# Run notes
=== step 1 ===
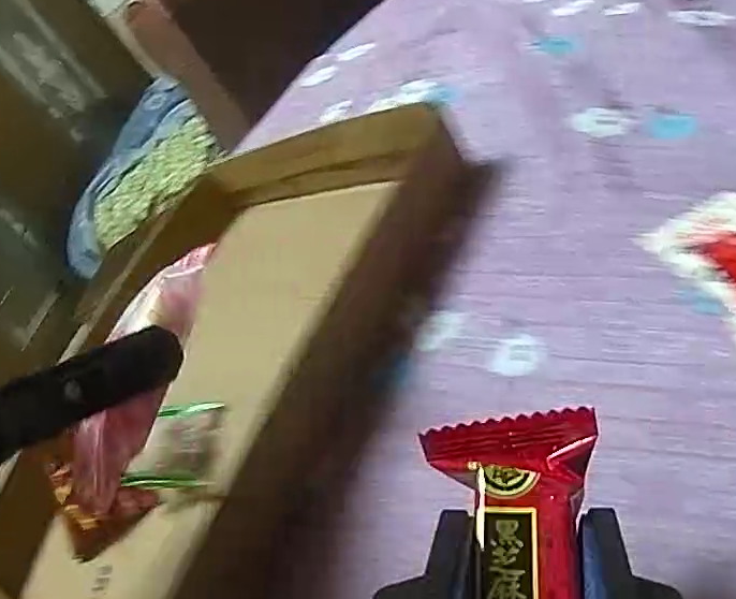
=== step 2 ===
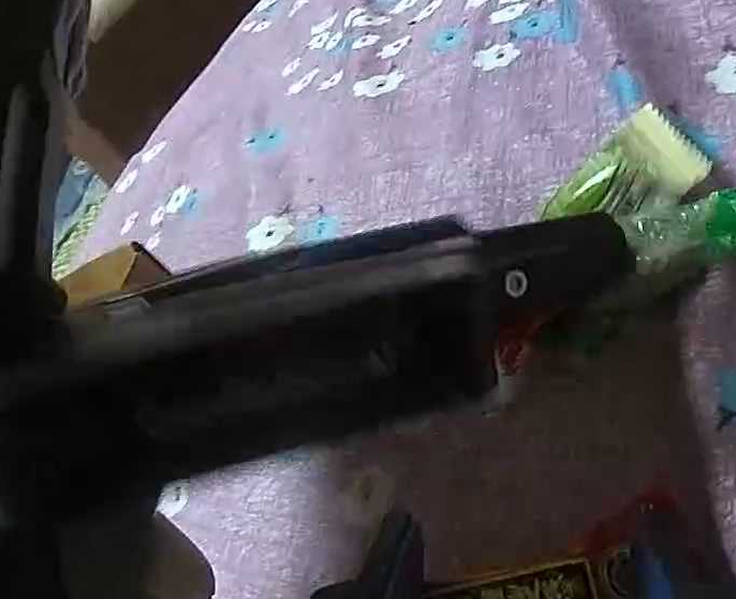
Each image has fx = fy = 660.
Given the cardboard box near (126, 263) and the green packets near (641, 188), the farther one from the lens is the cardboard box.
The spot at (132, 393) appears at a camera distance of 80 mm.
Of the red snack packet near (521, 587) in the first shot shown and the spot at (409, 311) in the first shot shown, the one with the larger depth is the spot at (409, 311) in the first shot shown.
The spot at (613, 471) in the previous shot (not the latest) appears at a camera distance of 171 mm.
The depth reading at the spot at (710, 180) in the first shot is 218 mm.
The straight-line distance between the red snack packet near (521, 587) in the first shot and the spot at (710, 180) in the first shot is 178 mm.
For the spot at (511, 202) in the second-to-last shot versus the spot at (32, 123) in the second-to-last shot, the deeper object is the spot at (32, 123) in the second-to-last shot.
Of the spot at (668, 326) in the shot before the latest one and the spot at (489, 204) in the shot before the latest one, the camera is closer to the spot at (668, 326) in the shot before the latest one.
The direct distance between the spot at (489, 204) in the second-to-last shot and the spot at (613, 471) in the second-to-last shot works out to 147 mm.
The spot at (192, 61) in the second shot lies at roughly 1539 mm from the camera.
